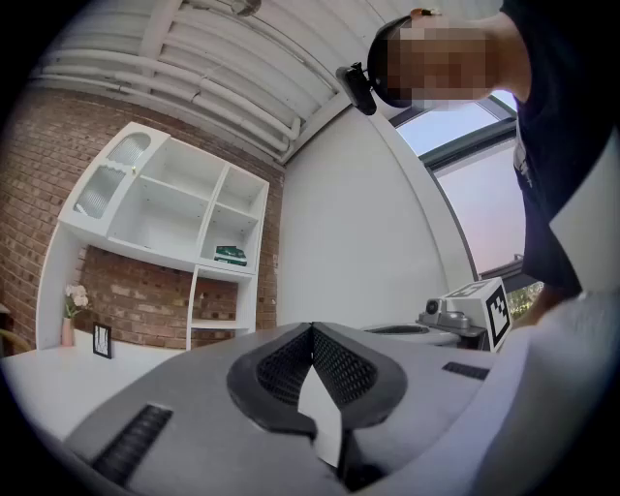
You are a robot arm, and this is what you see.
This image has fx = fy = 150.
Between the spot at column 234, row 364 and the spot at column 281, row 257, which is nearer the lens? Answer in JSON.
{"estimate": "spot at column 234, row 364"}
For my depth test, please say which of the spot at column 277, row 282 and the spot at column 209, row 228 is the farther object. Answer in JSON.
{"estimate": "spot at column 277, row 282"}
I need to know which of the spot at column 249, row 201 and the spot at column 314, row 283 is farther from the camera. Answer in JSON.
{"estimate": "spot at column 249, row 201"}
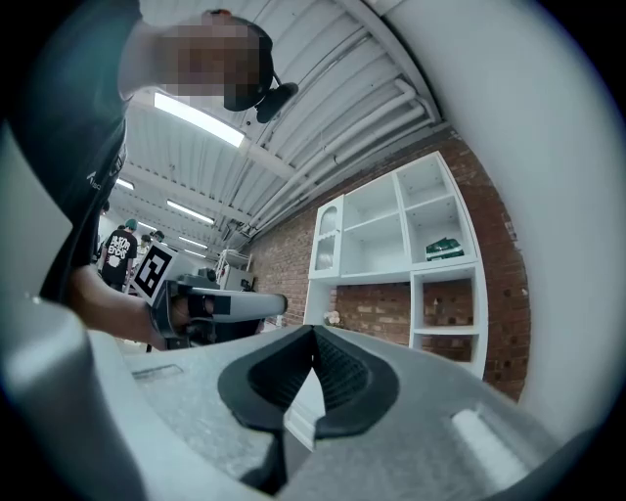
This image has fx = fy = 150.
Between the spot at column 258, row 258 and the spot at column 299, row 317, which is nearer the lens? Answer in JSON.
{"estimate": "spot at column 299, row 317"}
For my depth test, please say which of the spot at column 443, row 277 and the spot at column 366, row 208 is the farther object. Answer in JSON.
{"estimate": "spot at column 366, row 208"}
I need to know which of the spot at column 336, row 378 and the spot at column 403, row 276 is farther from the camera. Answer in JSON.
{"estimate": "spot at column 403, row 276"}
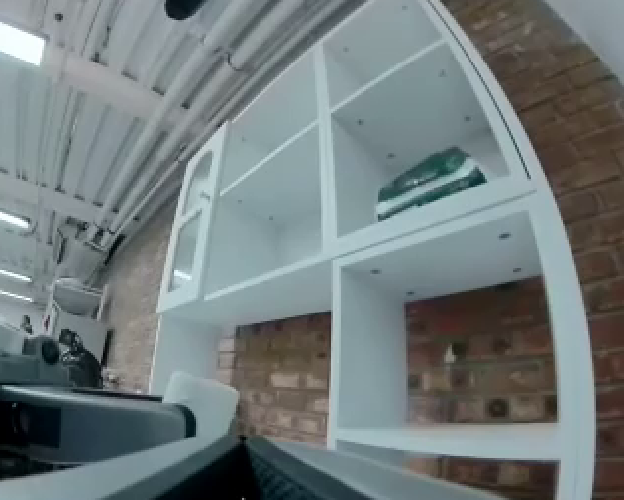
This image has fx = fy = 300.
Between the spot at column 68, row 120 and the spot at column 88, row 231, which is nearer the lens? Answer in JSON.
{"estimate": "spot at column 68, row 120"}
For my depth test, please say which of the spot at column 385, row 451 and the spot at column 302, row 340 is the farther object. Answer in JSON.
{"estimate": "spot at column 302, row 340"}
I need to know which of the spot at column 351, row 223 and the spot at column 268, row 417 is farther from the camera. Answer in JSON.
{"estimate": "spot at column 268, row 417"}
